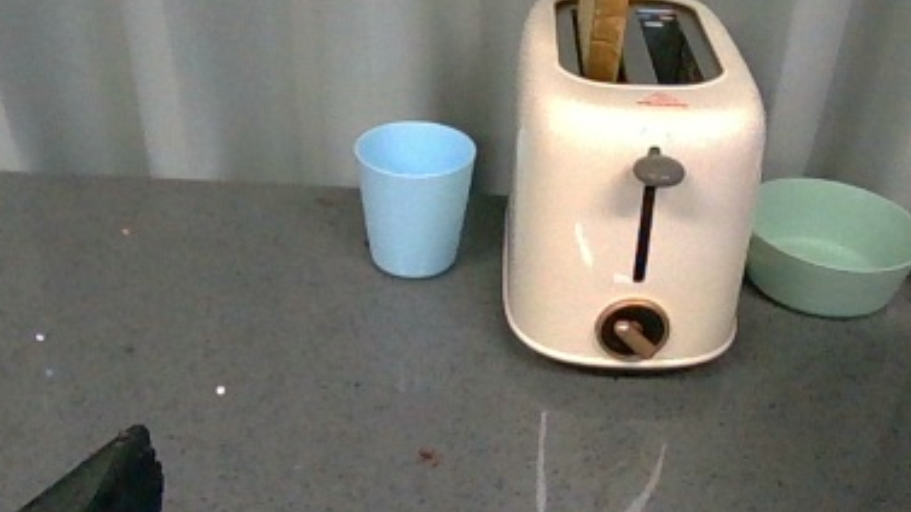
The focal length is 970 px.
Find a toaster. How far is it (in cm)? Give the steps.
Position in the image: (639, 167)
Edges: (515, 171), (758, 190)
Apparent size = √((758 − 515)² + (190 − 171)²) = 244 px
Real size ≈ 12.8 cm
Depth = focal length × real size ÷ apparent size = 970 × 12.8 ÷ 244 = 50.9 cm
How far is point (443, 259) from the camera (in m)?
0.655
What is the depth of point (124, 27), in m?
0.698
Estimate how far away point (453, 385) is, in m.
0.556
